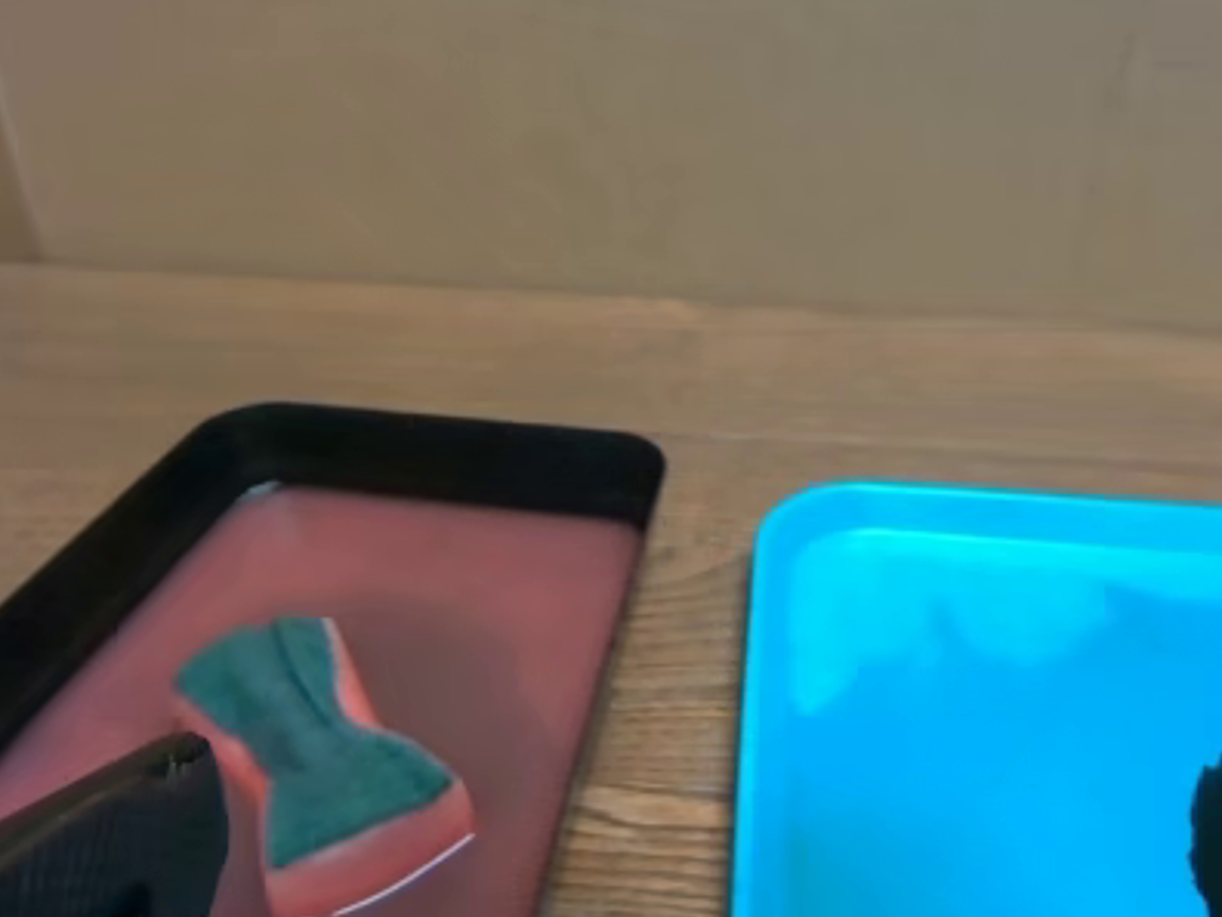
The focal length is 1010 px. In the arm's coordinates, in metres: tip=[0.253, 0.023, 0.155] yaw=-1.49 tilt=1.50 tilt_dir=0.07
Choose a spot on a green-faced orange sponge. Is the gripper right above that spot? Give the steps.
Green-faced orange sponge: pixel (362, 804)
Spot straight below the gripper: below the picture
Offset right in the picture ≈ -0.083 m
Offset up in the picture ≈ 0.107 m
Picture right, in the arm's axes = (cos(yaw), sin(yaw)) = (cos(-1.49), sin(-1.49)) = (0.081, -0.997)
Picture up, in the arm's axes = (-sin(yaw), cos(yaw)) = (0.997, 0.081)
Move = offset right × picture right + offset up × picture up = -0.083 × (0.081, -0.997) + 0.107 × (0.997, 0.081) = (0.100, 0.091) m
Goal = tip + move = (0.253, 0.023) + (0.100, 0.091) = (0.353, 0.114) m
Length of the move = √(0.100² + 0.091²) = 0.135 m
Lined up (within 0.02 m)? 0.135 ≥ 0.02, so no
